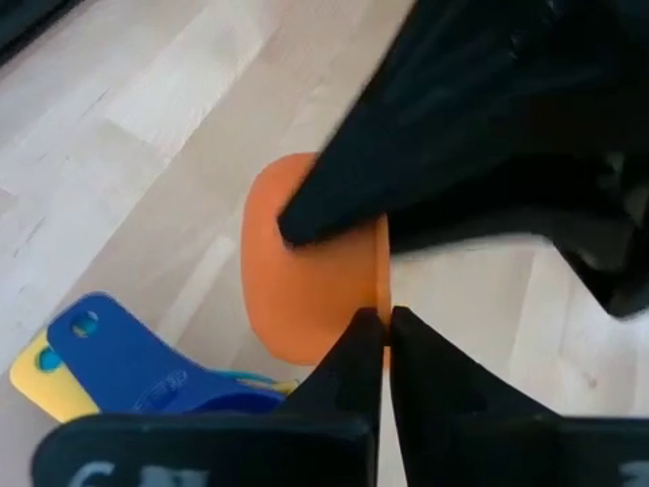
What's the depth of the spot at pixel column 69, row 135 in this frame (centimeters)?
25.0 centimeters
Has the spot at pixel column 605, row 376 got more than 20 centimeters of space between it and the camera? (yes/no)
yes
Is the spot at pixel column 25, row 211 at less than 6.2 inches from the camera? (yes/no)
no
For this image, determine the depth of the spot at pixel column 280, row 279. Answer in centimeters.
12.6 centimeters
